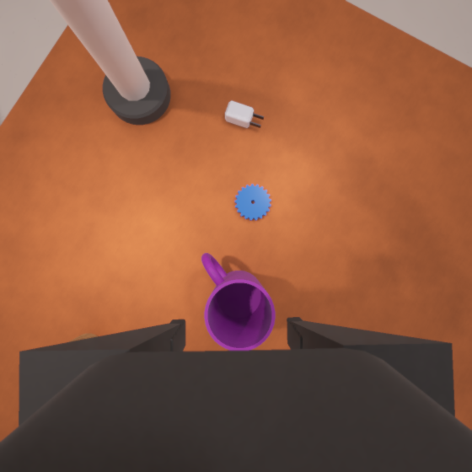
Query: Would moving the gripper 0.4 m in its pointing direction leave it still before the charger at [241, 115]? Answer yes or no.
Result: no
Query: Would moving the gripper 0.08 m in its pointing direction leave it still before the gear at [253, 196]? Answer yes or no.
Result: yes
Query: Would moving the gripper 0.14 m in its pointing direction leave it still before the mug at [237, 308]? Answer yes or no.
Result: yes
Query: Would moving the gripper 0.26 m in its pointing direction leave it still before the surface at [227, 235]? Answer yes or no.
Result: no
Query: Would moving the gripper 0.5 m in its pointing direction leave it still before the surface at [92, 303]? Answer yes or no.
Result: no
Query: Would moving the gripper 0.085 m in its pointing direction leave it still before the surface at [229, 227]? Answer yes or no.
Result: yes
